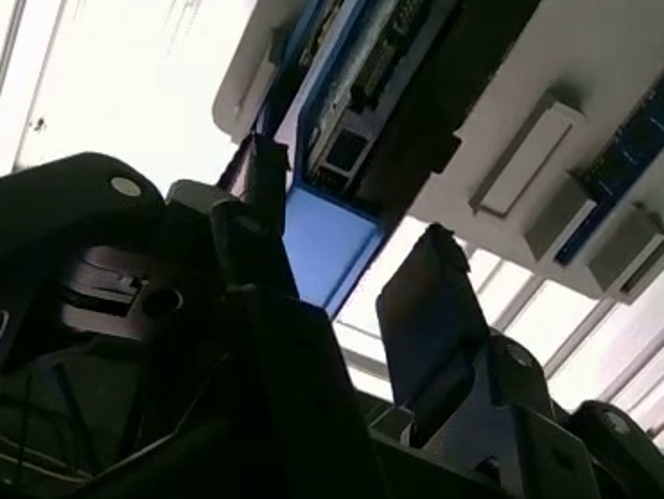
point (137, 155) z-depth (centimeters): 30.9
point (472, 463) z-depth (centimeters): 10.6
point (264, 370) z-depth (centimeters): 8.3
